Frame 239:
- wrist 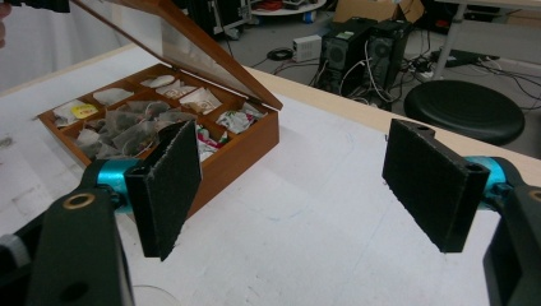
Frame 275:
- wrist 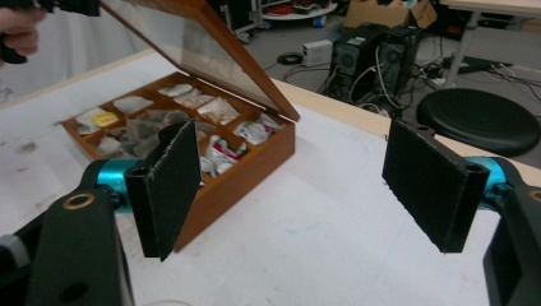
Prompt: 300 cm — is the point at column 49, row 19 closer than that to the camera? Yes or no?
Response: Yes.

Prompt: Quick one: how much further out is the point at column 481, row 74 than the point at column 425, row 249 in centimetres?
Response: 162.3

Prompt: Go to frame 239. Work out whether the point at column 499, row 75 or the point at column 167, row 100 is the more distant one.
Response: point at column 499, row 75

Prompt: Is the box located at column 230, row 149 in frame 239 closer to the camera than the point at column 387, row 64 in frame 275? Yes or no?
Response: Yes.

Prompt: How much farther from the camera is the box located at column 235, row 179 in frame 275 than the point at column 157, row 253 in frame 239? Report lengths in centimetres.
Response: 22.3

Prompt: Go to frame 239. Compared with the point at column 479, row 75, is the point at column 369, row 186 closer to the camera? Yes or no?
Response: Yes.

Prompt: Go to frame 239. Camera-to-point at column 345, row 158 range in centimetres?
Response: 35.0

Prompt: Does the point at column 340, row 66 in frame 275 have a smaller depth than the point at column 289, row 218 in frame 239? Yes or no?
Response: No.

